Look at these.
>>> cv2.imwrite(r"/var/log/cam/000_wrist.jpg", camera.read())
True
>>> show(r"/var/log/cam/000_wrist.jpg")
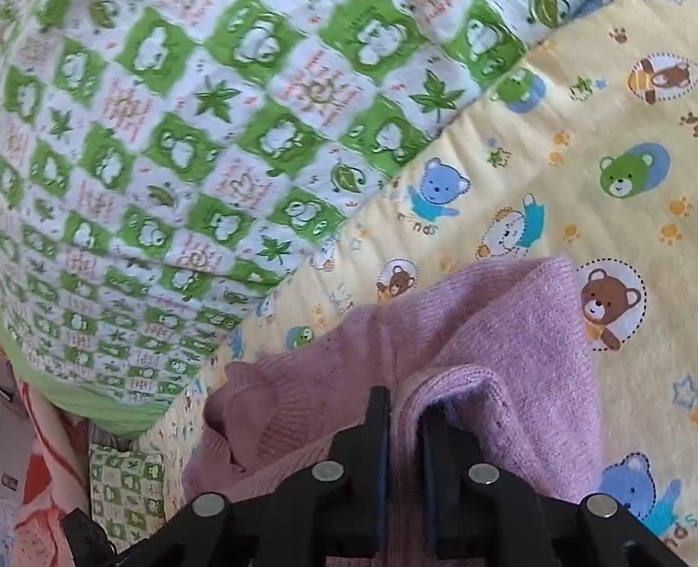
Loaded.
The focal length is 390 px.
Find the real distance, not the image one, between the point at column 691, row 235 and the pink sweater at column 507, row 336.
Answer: I'd say 6.5 cm.
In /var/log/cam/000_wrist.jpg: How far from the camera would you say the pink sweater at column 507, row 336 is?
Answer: Maybe 10.3 cm.
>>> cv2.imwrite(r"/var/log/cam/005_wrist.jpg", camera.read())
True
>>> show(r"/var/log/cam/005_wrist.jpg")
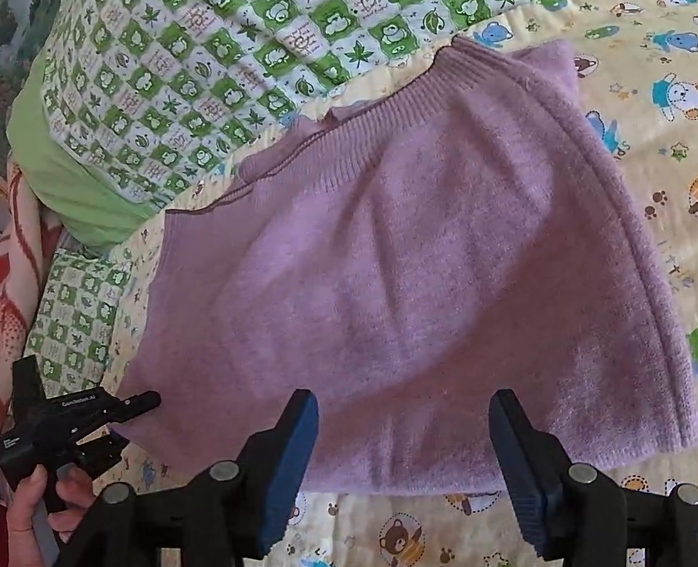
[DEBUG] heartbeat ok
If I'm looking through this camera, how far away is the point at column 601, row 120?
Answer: Around 17.3 cm.
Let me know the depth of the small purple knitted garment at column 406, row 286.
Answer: Its depth is about 20.1 cm.
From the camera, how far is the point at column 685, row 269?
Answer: 12.4 cm, roughly.
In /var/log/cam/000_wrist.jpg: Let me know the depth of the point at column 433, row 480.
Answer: About 7.6 cm.
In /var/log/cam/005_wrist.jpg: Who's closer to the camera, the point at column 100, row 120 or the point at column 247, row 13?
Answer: The closer one is the point at column 247, row 13.
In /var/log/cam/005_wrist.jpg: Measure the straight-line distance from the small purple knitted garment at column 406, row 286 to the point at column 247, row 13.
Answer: Looks like 33.0 cm.
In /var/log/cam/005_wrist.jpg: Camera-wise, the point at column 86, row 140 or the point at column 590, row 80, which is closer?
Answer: The point at column 590, row 80 is nearer the lens.
